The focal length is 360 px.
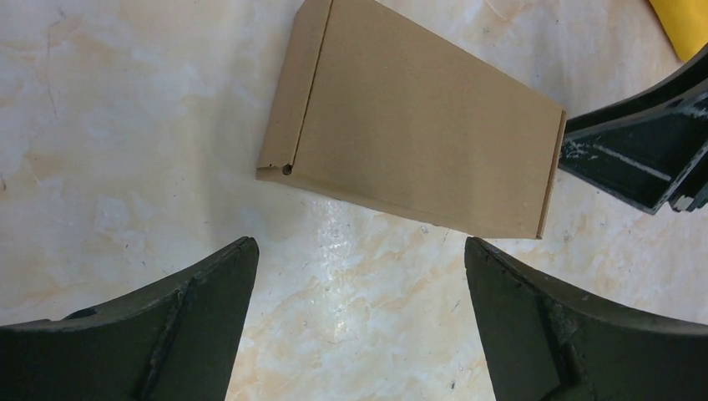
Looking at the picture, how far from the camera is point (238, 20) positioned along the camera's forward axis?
0.626 feet

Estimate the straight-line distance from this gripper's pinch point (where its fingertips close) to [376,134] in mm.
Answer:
59

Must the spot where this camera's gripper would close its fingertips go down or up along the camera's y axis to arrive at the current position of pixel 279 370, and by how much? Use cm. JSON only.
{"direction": "down", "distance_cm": 8.2}

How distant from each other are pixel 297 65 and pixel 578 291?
0.153 m

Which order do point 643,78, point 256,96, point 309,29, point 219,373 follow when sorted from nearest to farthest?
point 219,373
point 309,29
point 256,96
point 643,78

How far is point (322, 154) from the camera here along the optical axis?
16.4cm

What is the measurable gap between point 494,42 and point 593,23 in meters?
0.133

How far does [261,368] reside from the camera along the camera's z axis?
0.208 metres

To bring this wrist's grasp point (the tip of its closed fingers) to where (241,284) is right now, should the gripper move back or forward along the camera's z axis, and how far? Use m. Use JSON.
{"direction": "back", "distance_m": 0.019}

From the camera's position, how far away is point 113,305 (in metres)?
0.081

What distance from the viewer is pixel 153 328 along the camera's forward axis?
0.249 feet

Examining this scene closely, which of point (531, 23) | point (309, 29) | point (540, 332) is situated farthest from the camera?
point (531, 23)

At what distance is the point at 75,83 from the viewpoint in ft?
0.528

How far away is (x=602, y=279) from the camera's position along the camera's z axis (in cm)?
36.5

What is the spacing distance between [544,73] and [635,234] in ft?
0.730

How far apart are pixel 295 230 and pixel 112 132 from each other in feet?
0.339

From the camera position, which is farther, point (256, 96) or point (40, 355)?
point (256, 96)

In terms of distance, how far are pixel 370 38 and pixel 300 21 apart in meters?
0.045

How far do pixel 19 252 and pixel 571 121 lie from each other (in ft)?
1.147

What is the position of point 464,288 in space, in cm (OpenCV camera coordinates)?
(8.1, 6.8, 27.8)

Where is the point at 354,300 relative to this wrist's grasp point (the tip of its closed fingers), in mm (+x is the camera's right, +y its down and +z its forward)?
(-4, 45, 85)

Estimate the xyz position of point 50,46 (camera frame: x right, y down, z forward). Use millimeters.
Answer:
(-135, -67, 156)

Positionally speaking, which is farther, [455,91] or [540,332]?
[455,91]

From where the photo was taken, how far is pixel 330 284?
0.225 m

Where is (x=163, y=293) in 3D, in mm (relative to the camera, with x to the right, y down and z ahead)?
(-48, 23, 87)

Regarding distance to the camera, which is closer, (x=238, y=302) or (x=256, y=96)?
(x=238, y=302)

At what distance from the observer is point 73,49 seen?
0.524 feet
